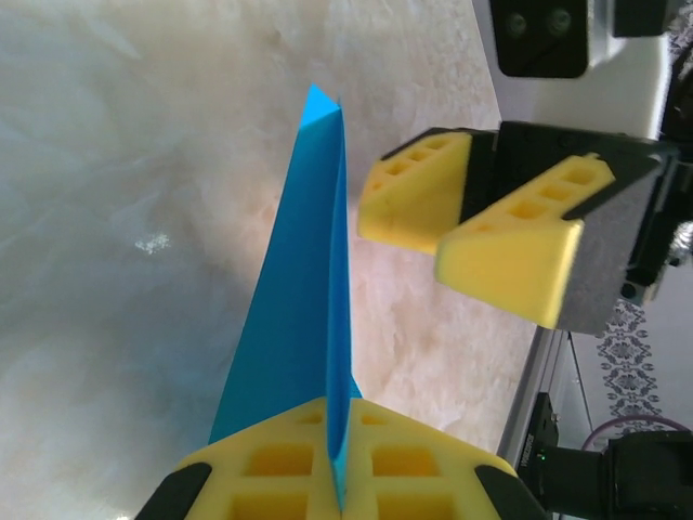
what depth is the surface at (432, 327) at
Roughly 310 mm.
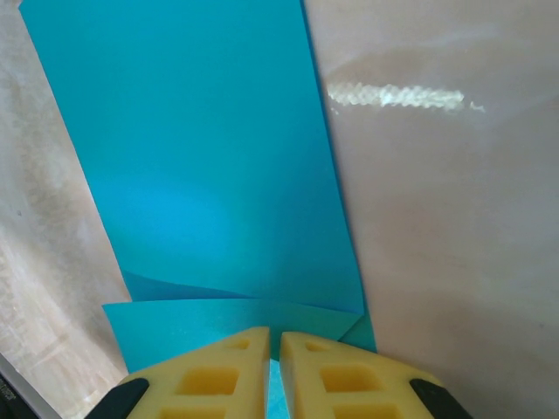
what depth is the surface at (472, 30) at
Roughly 49 mm.
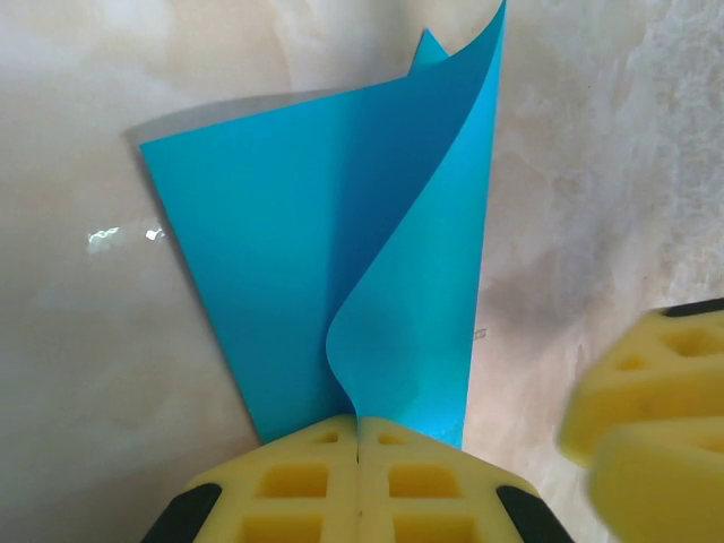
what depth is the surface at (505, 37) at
Roughly 124 mm.
